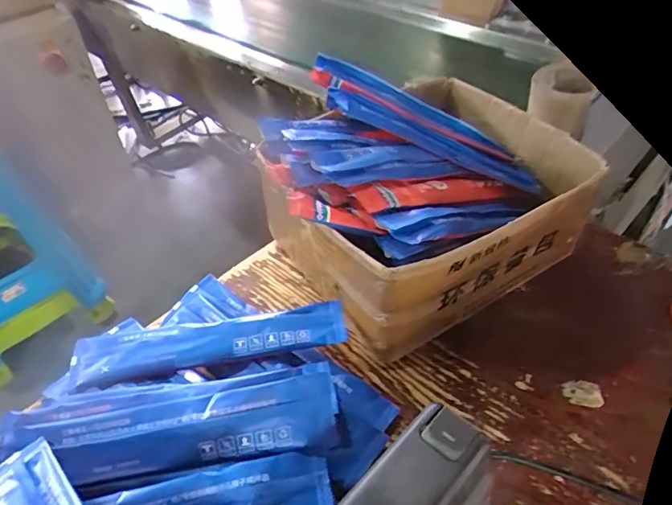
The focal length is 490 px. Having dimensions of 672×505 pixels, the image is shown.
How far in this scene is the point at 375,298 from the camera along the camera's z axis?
0.459 m

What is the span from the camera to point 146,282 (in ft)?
6.712

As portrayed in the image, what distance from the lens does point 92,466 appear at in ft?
1.385

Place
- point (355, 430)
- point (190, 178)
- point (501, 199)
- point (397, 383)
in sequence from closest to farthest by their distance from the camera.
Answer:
1. point (355, 430)
2. point (397, 383)
3. point (501, 199)
4. point (190, 178)

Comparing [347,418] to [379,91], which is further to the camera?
[379,91]

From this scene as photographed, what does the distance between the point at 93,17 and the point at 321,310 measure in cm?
154.0

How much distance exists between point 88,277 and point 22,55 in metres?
0.695

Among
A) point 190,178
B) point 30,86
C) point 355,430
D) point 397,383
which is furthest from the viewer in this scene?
point 190,178

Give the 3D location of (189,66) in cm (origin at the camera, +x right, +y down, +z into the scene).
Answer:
(-39.8, -50.5, 132.6)

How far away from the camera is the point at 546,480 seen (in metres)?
0.429

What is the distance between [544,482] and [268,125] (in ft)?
1.563

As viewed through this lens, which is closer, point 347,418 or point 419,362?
point 347,418

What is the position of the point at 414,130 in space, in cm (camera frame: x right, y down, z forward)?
(9.6, -14.9, 59.8)

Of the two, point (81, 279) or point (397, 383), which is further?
point (81, 279)

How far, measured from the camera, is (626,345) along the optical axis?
1.731 feet

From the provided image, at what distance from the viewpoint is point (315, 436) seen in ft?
1.331

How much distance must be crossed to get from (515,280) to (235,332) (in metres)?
0.324

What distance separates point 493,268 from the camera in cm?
49.9

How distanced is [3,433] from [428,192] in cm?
47.3

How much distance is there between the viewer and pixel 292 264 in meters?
0.630

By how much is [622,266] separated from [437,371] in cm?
29.7

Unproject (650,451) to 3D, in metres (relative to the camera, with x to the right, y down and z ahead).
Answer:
(0.281, 0.178, 0.437)

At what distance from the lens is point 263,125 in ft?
1.948
